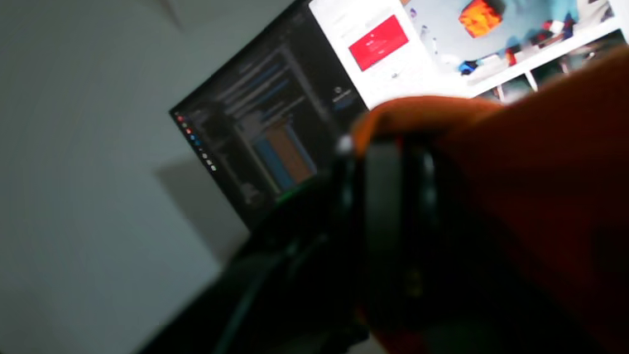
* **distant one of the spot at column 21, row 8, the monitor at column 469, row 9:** the spot at column 21, row 8
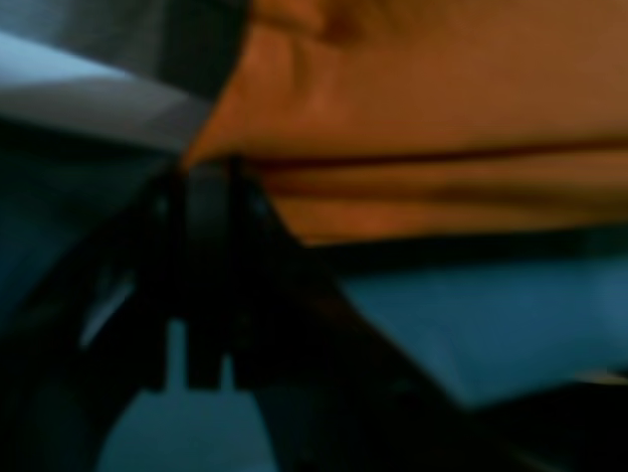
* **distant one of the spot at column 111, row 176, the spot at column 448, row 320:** the spot at column 448, row 320
